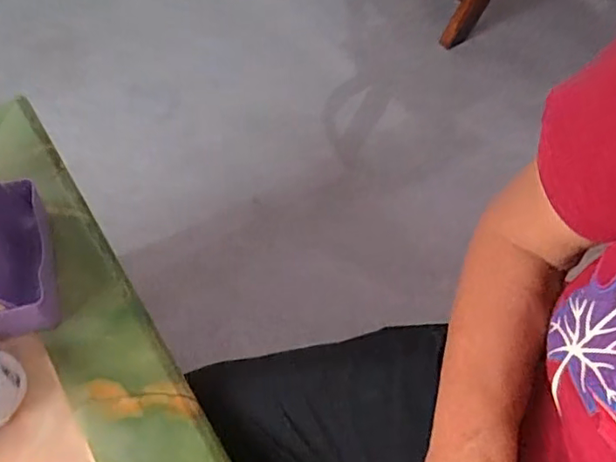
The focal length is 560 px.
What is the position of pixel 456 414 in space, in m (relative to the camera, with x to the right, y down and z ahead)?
(0.085, 0.106, 0.333)

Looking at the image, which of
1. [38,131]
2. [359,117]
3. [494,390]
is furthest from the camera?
[359,117]

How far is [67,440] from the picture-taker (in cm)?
49.0

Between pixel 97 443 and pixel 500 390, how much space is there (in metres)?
0.35

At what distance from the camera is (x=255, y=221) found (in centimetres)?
120.2

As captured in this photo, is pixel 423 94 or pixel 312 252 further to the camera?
pixel 423 94

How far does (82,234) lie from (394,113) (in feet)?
4.16

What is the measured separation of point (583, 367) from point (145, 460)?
373 millimetres

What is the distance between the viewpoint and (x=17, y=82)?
135.9 cm

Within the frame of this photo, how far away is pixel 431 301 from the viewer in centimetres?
108.4

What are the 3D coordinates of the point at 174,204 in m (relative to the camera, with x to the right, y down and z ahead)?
(-0.283, -0.058, 1.166)

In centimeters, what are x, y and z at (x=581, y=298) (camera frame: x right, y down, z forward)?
(13.5, 3.3, 28.6)

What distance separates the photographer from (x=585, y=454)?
0.930 feet

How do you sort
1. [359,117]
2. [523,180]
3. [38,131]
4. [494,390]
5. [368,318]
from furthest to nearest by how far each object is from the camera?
[359,117] > [368,318] > [38,131] > [523,180] > [494,390]

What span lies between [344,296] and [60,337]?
2.121 ft

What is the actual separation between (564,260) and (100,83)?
129.9 cm

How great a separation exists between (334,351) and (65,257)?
29.1 centimetres

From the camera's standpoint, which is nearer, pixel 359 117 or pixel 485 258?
pixel 485 258

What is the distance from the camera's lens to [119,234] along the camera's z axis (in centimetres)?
112.9

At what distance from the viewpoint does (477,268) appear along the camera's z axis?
1.207ft

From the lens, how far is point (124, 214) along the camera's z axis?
1129 mm

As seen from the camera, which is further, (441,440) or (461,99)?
(461,99)

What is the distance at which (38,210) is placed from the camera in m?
0.56
